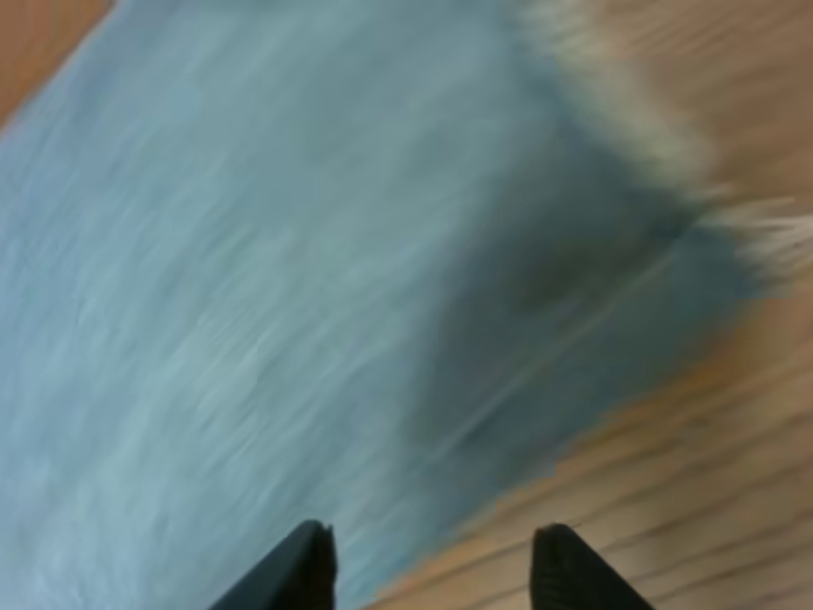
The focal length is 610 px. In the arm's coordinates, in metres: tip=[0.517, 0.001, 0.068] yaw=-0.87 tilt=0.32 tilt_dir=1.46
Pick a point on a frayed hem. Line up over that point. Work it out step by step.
Frayed hem: at (797, 237)
Spot straight below the gripper: (492, 410)
Offset right in the image ≈ 0.070 m
Offset up in the image ≈ 0.048 m
Image right, in the arm's axes = (cos(yaw), sin(yaw)) = (cos(-0.87), sin(-0.87)) = (0.645, -0.764)
Image up, in the arm's axes = (-sin(yaw), cos(yaw)) = (0.764, 0.645)
Move = offset right · image right + offset up · image up = 0.070 · (0.645, -0.764) + 0.048 · (0.764, 0.645) = (0.082, -0.023) m
Target = tip + move = (0.517, 0.001) + (0.082, -0.023) = (0.599, -0.022) m
Length of the move = √(0.082² + (-0.023)²) = 0.085 m
Lined up to begin with (within 0.02 m)? 0.085 ≥ 0.02, so no
